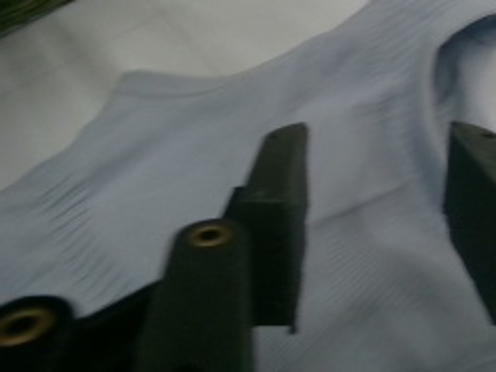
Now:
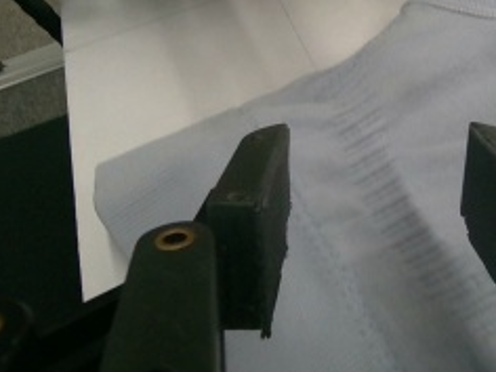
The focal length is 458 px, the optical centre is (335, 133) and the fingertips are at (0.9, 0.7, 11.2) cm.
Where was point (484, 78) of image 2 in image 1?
[169, 143]
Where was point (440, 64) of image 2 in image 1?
[131, 142]
